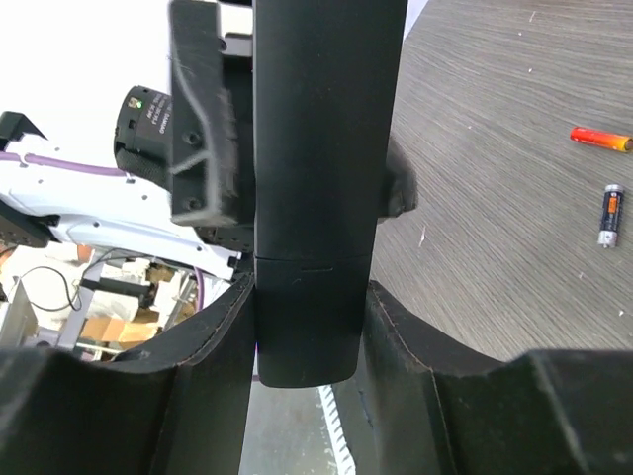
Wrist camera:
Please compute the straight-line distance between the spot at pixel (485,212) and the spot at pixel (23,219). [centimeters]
About 43.4 centimeters, straight-line.
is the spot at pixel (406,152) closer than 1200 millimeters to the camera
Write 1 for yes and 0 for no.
1
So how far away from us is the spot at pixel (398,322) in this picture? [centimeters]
I'd say 9.7 centimeters.
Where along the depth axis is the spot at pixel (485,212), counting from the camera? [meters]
Around 0.352 meters.
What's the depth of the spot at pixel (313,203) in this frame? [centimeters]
I'd estimate 11.3 centimeters.
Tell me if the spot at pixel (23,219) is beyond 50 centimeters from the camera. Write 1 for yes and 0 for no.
0
